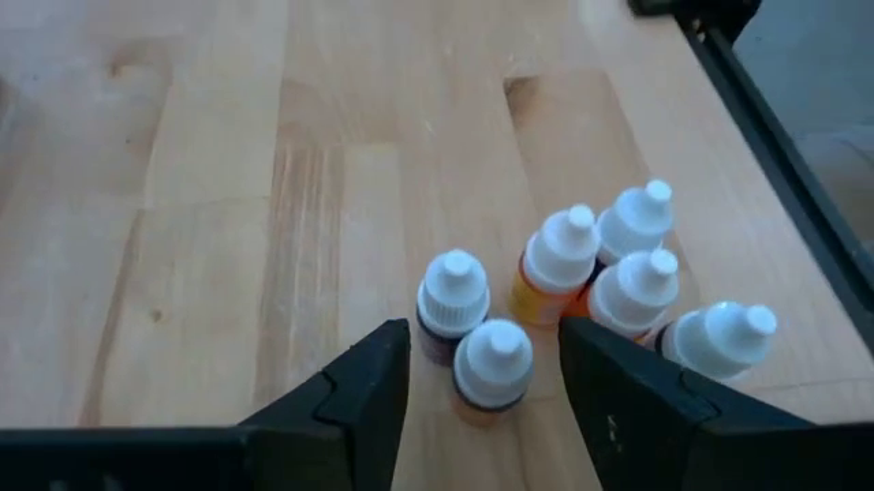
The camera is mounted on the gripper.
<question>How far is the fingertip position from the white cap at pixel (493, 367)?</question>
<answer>The gap is 20 millimetres.</answer>
